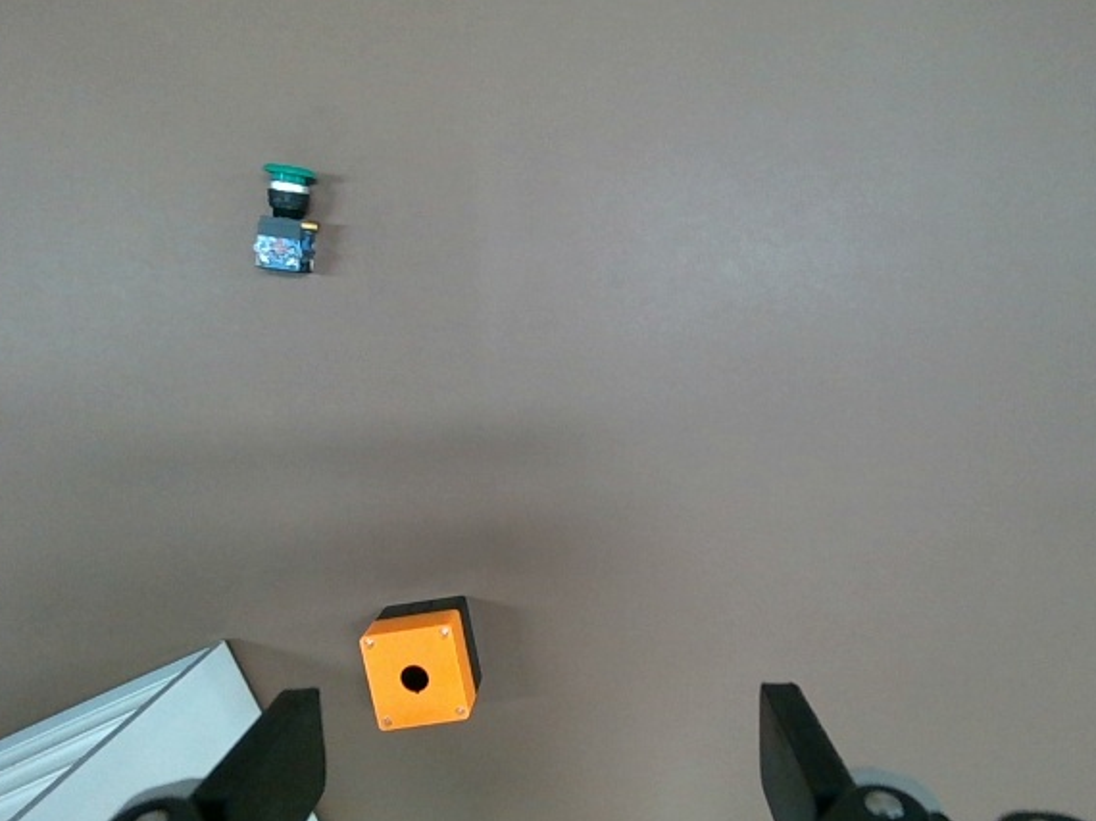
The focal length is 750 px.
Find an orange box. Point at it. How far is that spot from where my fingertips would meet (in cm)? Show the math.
Where the fingertips would meet: pixel (541, 698), depth ≈ 16.4 cm
Orange box: pixel (422, 664), depth ≈ 56.7 cm
Ahead = object depth - fingertip depth = 56.7 - 16.4 = 40.3 cm
Right of the fingertips ≈ -11.8 cm
Down from the fingertips ≈ 12.1 cm
Straight-line distance = √(ahead² + right² + down²) = √(40.3² + (-11.8)² + 12.1²) = 43.7 cm
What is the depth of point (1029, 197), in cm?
56.7
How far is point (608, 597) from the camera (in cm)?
62.1
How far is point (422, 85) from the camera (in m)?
0.566
